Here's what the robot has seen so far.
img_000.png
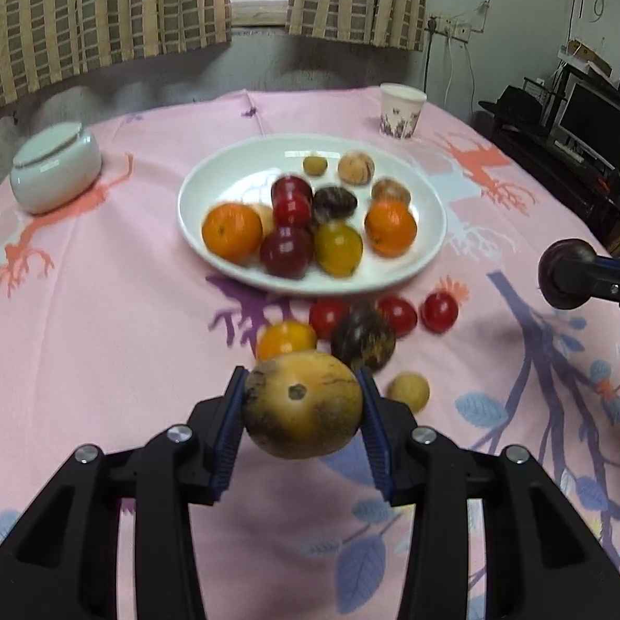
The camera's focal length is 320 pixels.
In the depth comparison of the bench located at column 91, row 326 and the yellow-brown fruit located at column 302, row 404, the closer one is the yellow-brown fruit.
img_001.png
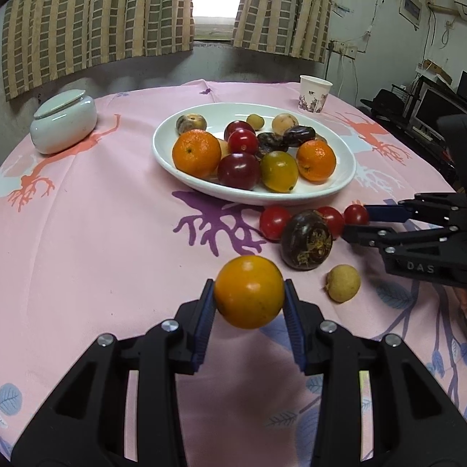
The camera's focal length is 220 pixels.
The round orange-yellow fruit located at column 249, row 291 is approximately 3.4 cm in width.
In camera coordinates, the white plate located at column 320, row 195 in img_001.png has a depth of 18.4 cm.
